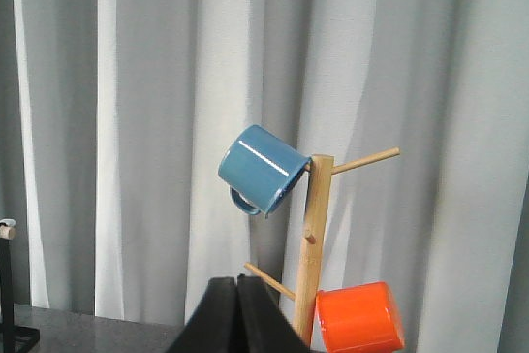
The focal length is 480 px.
To fit around the cup at 262,168, the fingers should spread 7.0 centimetres.
